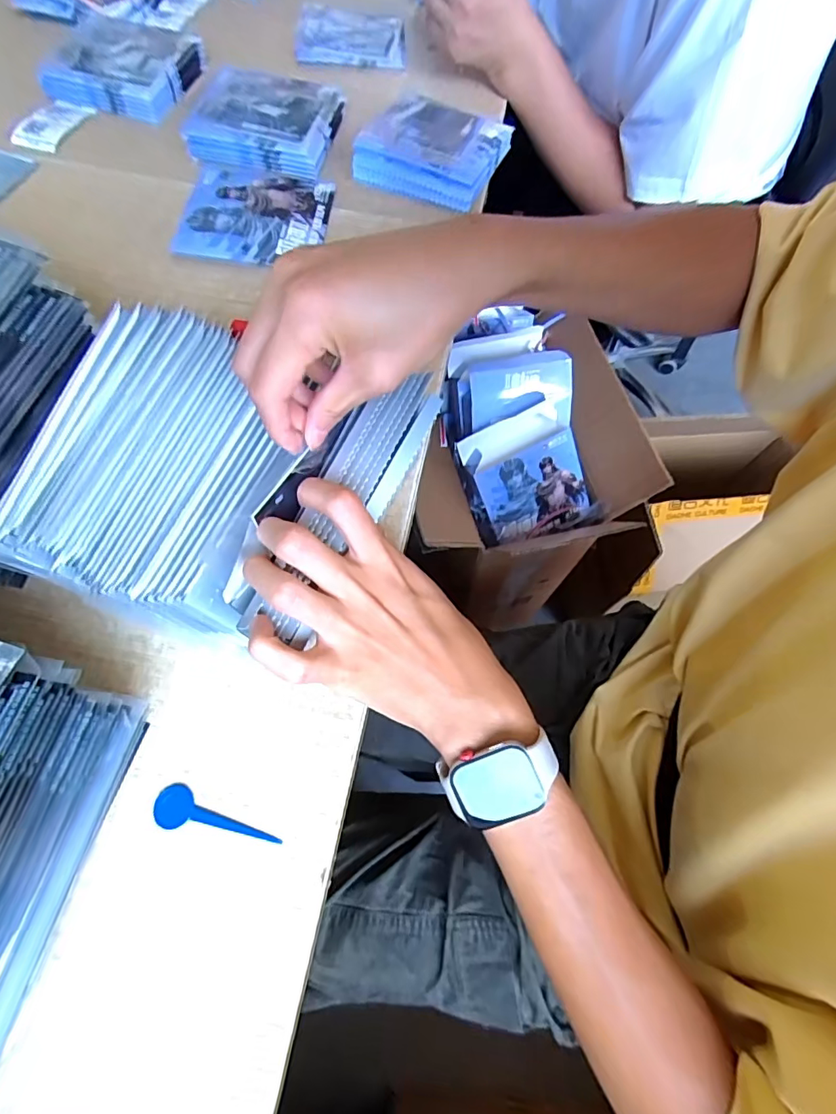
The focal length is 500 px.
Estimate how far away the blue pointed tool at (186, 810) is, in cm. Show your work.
Edge pixels: (155, 823), (280, 839)
Actual size across the line of sight ≈ 7.1 cm
Apparent size = √((280 − 155)² + (839 − 823)²) = 126 px
Distance = focal length × actual size / apparent size = 500 × 7.1 / 126 = 28.2 cm
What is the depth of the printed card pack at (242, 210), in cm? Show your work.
Edge pixels: (183, 210), (327, 229)
Actual size across the line of sight ≈ 14.4 cm
Apparent size = √((327 − 183)² + (229 − 210)²) = 145 px
Distance = focal length × actual size / apparent size = 500 × 14.4 / 145 = 49.7 cm
